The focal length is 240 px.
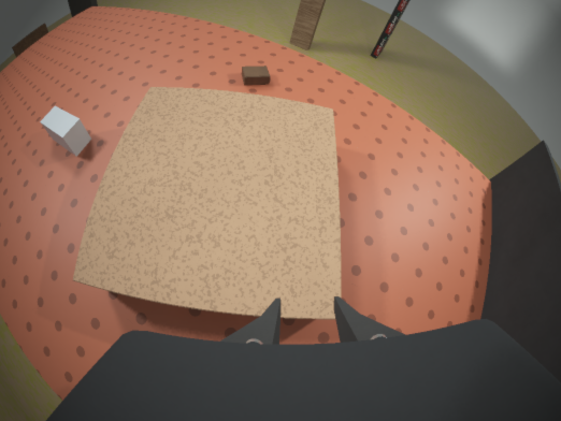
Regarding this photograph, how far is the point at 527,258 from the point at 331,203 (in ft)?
1.089

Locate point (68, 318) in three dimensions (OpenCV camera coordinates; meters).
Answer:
(-0.244, 0.118, 0.181)

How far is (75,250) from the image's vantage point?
21.4cm

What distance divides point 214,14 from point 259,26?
0.540 metres

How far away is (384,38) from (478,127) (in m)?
1.333

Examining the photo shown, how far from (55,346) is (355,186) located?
1.431 ft

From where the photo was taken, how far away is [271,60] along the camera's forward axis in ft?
1.332

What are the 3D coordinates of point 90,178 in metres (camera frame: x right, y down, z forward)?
(-0.253, -0.044, 0.253)

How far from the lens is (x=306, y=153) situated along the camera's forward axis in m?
0.237

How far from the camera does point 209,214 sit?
0.194m

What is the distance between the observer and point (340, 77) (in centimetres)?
41.9

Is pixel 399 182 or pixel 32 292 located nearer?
pixel 32 292

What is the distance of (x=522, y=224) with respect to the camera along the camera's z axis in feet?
0.847

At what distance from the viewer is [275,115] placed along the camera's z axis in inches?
9.93

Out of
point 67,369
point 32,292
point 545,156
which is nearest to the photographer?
point 67,369

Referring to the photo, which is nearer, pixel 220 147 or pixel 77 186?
pixel 220 147

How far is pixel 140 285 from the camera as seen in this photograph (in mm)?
161
